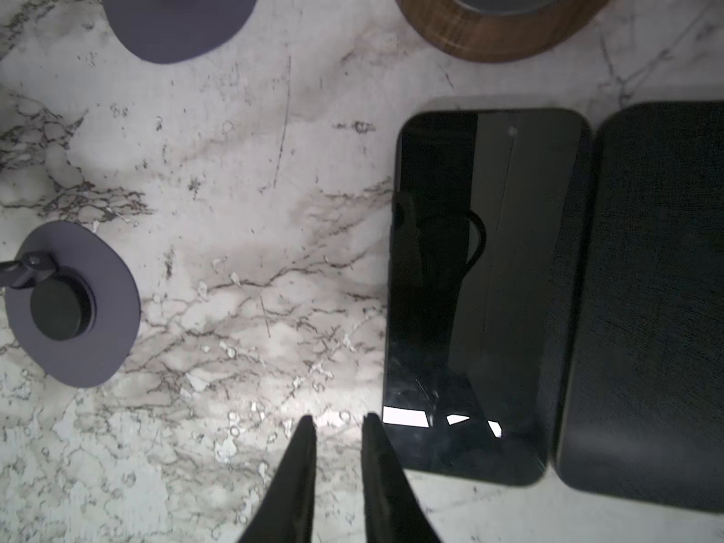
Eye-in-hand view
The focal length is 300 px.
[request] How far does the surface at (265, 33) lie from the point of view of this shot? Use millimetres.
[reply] About 129mm
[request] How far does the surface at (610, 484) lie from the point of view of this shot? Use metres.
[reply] About 0.139m
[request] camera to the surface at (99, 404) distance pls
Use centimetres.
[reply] About 16.1cm
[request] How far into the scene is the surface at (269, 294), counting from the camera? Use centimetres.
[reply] About 14.5cm
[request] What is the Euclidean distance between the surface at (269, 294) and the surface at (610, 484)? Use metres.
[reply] About 0.165m
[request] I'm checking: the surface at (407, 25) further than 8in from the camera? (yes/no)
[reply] No
